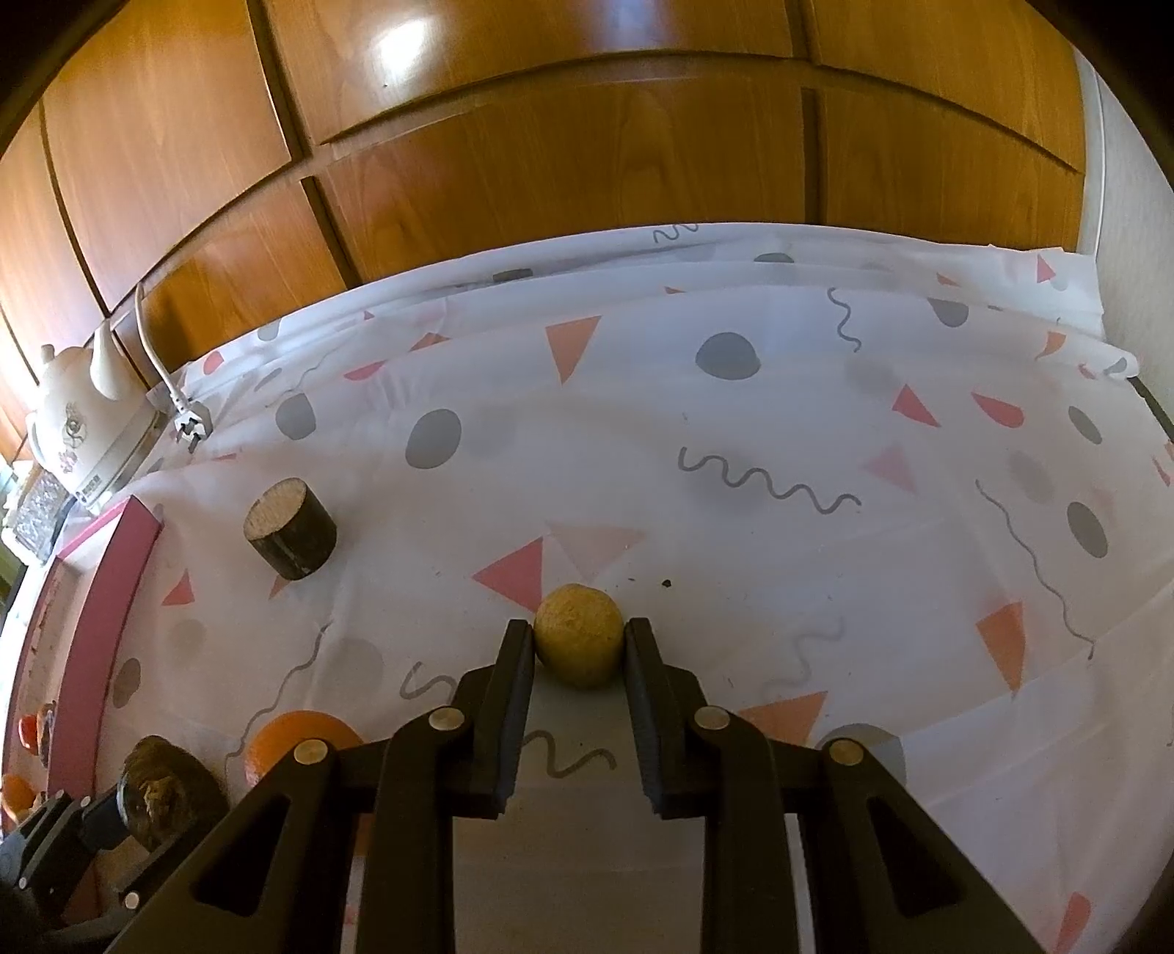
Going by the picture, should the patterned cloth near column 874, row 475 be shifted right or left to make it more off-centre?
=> right
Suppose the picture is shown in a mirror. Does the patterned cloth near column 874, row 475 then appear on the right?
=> no
